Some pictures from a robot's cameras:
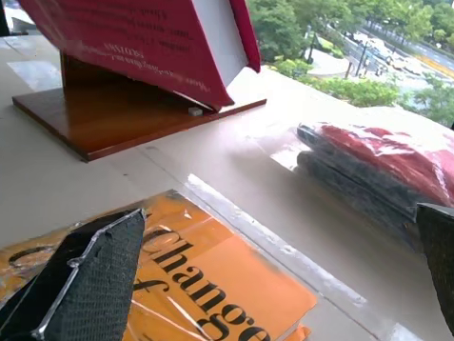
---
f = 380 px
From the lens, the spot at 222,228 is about 0.26 meters away.
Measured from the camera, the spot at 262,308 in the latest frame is 0.20 meters away.
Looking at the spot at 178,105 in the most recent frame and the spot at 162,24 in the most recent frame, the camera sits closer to the spot at 162,24 in the most recent frame.
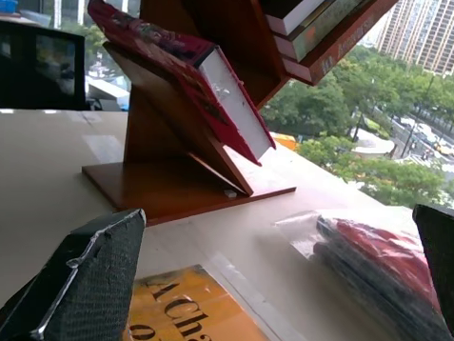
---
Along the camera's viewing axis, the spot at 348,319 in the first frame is 0.23 meters out.
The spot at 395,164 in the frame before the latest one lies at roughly 0.29 meters from the camera.
